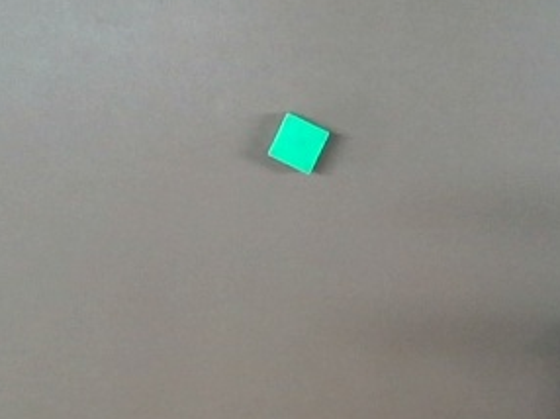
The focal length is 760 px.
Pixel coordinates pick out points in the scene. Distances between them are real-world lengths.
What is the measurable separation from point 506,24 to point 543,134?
0.287ft

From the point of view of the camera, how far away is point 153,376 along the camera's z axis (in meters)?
0.643

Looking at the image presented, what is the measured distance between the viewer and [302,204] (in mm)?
614

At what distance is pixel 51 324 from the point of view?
64.1 centimetres

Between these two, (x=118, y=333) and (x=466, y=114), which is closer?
(x=466, y=114)

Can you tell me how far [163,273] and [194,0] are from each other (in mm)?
216

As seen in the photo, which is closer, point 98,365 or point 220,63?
point 220,63

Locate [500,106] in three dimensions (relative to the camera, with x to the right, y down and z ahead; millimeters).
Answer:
(169, -78, 594)

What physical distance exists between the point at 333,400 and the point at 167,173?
23.6cm

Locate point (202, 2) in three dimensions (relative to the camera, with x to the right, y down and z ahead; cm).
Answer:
(-5.9, -15.6, 59.6)

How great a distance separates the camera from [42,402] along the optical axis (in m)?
0.653

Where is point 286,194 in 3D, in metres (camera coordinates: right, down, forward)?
(0.005, -0.011, 0.614)

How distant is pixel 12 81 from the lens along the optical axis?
614mm

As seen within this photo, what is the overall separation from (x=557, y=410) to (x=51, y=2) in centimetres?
52.5

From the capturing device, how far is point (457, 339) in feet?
2.041

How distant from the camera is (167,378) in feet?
2.106

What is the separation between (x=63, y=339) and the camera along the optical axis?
64.3 centimetres

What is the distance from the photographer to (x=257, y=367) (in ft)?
2.086

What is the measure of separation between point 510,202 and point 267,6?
242mm

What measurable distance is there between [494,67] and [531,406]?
28.0 centimetres

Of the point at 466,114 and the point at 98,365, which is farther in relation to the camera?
the point at 98,365
